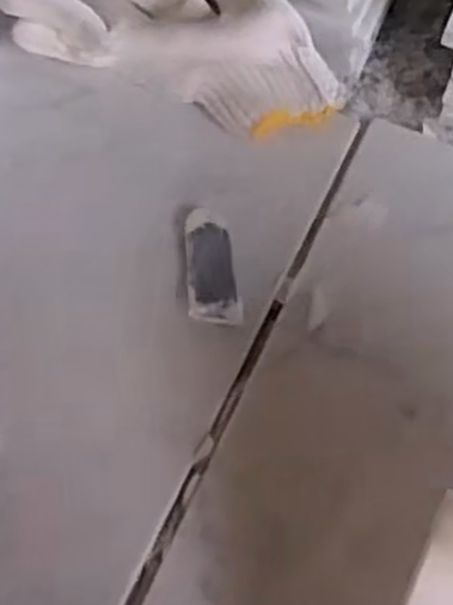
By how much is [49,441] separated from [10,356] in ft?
0.144

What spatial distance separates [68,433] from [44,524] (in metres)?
0.037

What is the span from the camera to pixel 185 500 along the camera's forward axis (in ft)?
1.342

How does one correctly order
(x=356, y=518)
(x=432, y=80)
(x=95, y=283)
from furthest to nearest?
(x=432, y=80) → (x=95, y=283) → (x=356, y=518)

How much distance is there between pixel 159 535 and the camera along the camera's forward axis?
0.404 metres

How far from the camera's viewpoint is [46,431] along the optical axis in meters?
0.421

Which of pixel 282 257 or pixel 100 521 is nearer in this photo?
pixel 100 521

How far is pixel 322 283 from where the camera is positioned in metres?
0.445

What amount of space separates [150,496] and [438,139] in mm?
230

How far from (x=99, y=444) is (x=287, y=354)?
9.1cm

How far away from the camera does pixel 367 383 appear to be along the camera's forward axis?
425 millimetres

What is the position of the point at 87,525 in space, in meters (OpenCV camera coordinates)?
(-0.058, 0.090, 0.407)

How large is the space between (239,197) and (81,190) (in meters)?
0.079

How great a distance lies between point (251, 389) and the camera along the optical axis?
16.74 inches

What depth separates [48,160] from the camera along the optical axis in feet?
1.536

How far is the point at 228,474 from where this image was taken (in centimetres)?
41.1

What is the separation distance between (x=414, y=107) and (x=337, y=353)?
0.153 meters

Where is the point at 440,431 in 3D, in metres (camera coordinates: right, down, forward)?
(0.091, 0.053, 0.415)

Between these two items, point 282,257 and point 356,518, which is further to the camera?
point 282,257

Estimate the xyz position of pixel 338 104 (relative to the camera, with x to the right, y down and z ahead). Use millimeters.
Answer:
(58, -101, 471)

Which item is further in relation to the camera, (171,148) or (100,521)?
(171,148)

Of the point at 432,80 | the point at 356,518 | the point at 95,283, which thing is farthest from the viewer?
the point at 432,80

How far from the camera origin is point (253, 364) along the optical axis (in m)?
0.431
